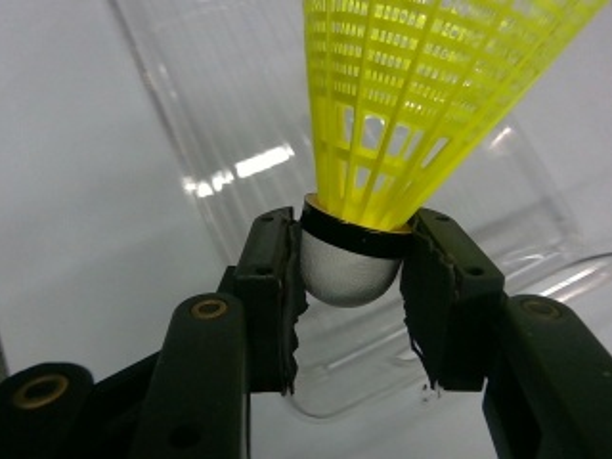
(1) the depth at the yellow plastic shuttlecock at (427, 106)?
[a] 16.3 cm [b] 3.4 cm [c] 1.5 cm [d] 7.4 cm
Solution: [d]
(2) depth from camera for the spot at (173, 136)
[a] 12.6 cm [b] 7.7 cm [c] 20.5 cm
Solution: [c]
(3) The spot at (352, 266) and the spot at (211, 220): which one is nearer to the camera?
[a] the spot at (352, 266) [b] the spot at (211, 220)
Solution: [a]
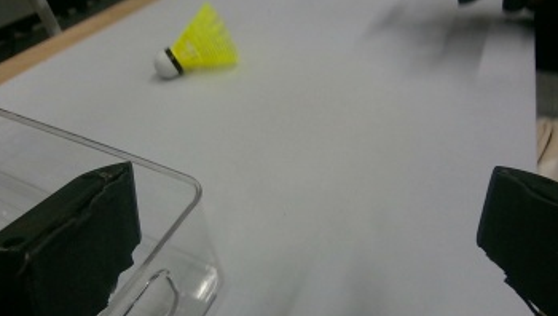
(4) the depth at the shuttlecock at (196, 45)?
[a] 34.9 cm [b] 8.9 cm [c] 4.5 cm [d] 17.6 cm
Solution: [a]
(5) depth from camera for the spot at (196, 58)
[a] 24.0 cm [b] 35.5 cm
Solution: [b]
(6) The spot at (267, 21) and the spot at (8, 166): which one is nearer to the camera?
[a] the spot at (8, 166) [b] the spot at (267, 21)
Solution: [a]
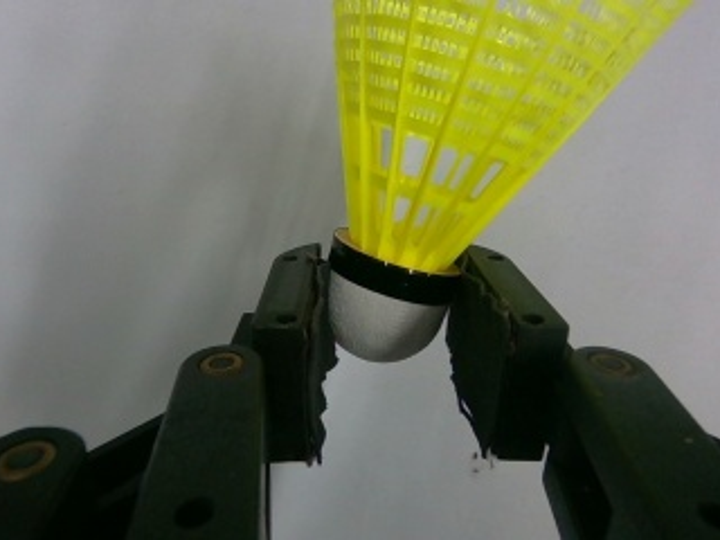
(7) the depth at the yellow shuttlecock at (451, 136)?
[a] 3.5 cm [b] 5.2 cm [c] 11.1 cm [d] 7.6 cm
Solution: [d]
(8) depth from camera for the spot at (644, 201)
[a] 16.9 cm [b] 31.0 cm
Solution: [a]
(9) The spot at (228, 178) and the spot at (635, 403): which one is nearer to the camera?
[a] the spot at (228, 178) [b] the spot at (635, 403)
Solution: [b]
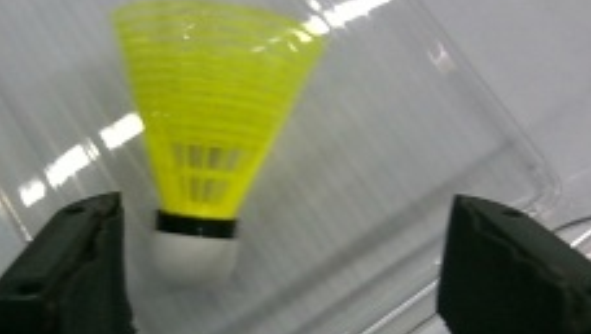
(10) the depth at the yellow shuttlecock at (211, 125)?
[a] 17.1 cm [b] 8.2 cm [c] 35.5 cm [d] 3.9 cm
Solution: [a]
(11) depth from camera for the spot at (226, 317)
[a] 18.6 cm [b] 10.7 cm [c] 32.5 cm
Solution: [a]
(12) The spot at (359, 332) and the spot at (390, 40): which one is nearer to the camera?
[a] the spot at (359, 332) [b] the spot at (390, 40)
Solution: [a]
